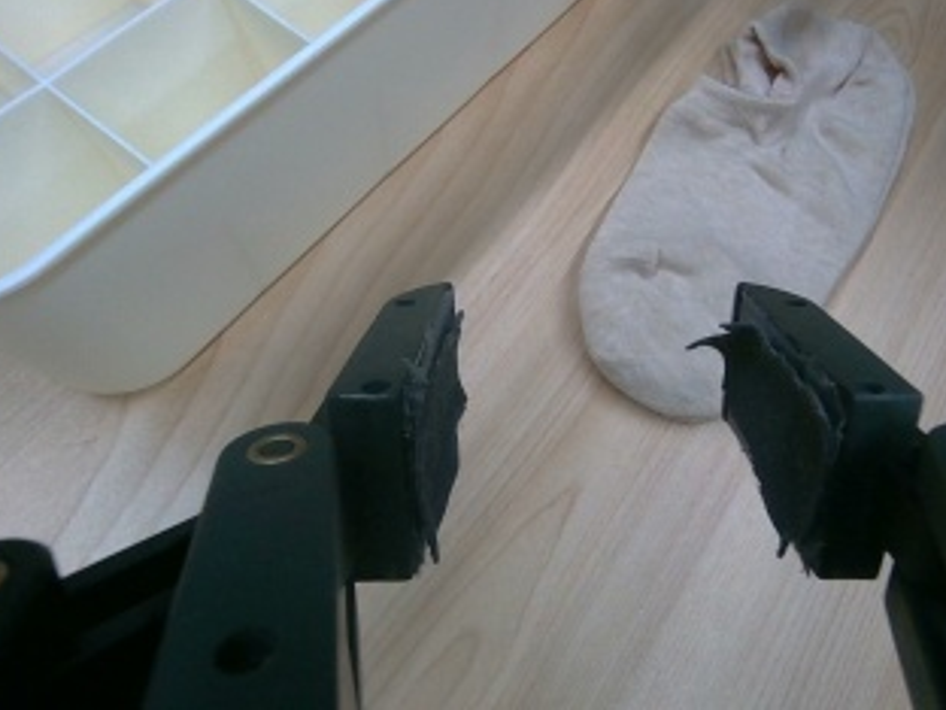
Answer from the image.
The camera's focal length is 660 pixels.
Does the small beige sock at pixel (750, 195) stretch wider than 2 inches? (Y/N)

Y

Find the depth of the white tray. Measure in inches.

Around 8.2 inches.

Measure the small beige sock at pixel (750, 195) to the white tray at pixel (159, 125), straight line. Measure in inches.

I'd say 8.0 inches.

